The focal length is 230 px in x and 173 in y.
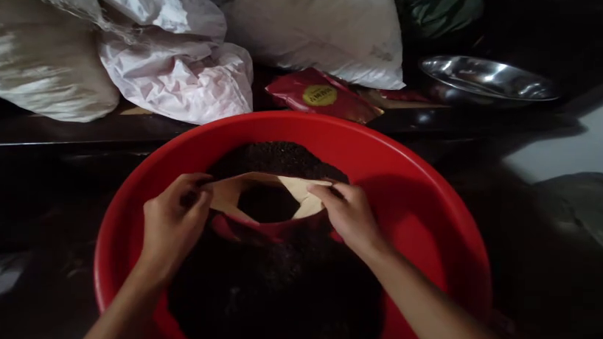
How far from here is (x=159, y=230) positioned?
261 mm

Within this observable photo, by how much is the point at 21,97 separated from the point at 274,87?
2.231ft

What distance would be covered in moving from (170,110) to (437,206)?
0.727 m

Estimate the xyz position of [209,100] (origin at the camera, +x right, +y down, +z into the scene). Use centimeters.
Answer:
(-24.9, -24.3, 56.9)

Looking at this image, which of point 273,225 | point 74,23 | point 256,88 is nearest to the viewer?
point 273,225

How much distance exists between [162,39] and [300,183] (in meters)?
0.622

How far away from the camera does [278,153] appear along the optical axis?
0.656 meters

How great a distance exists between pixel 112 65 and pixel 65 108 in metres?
0.215

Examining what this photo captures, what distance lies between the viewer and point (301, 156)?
0.691 meters

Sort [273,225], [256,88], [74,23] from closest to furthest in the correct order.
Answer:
[273,225] < [74,23] < [256,88]

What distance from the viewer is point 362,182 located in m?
0.741

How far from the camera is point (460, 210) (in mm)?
508

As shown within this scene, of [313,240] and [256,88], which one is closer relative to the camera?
[313,240]

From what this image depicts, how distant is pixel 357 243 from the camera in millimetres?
322

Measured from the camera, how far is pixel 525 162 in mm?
1266

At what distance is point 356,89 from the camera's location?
0.851m

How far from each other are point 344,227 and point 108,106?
773 mm

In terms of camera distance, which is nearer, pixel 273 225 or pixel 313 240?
pixel 273 225

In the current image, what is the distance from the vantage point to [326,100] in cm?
67.7

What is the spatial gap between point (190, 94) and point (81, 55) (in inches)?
12.22

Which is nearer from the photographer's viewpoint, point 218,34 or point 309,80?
point 218,34

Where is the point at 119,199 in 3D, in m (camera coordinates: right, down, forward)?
(-0.327, 0.073, 0.400)

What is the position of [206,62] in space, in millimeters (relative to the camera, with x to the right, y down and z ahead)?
(-303, -451, 644)
